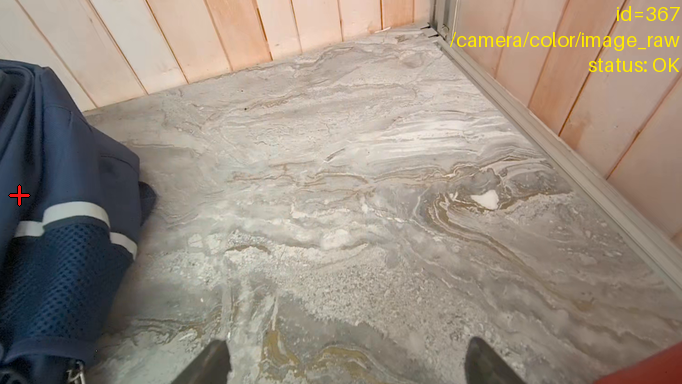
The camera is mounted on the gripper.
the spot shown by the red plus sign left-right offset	215 millimetres left.
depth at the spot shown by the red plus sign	207 millimetres.
